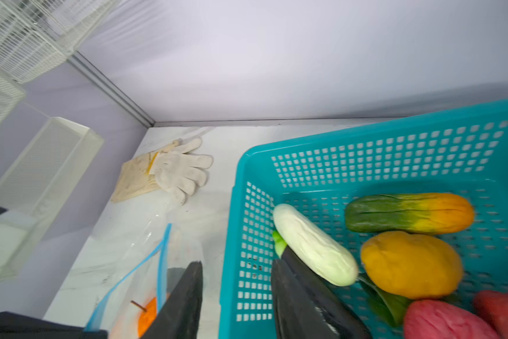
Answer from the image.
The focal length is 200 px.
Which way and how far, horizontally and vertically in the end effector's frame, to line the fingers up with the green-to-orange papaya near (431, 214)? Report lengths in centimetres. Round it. 23 cm to the right and 7 cm down
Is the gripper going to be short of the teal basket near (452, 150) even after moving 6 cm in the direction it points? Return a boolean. true
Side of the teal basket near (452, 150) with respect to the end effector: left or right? right
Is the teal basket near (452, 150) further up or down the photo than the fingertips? up
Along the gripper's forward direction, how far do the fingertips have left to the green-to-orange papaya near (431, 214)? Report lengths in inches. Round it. about 4 in
